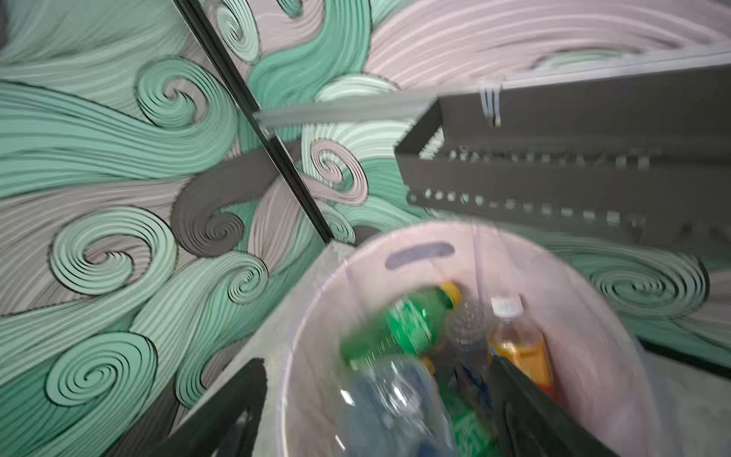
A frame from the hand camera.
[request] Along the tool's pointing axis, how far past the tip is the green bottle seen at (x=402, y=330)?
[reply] 16.6 cm
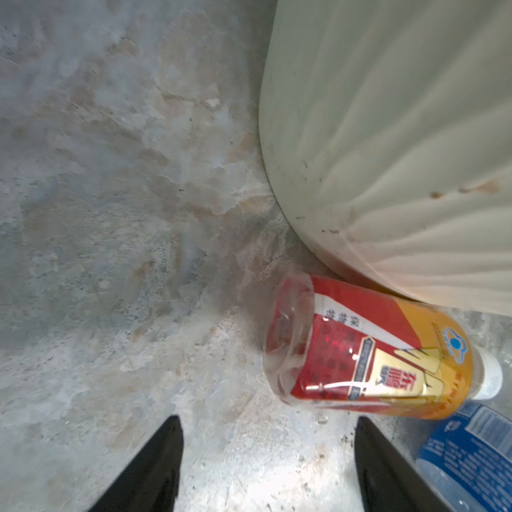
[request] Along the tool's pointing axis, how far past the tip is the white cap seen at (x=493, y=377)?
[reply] 5.6 cm
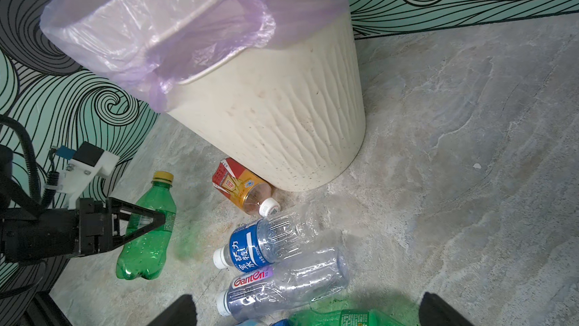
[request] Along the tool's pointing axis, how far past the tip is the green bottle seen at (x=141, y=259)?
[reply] 19.4 cm
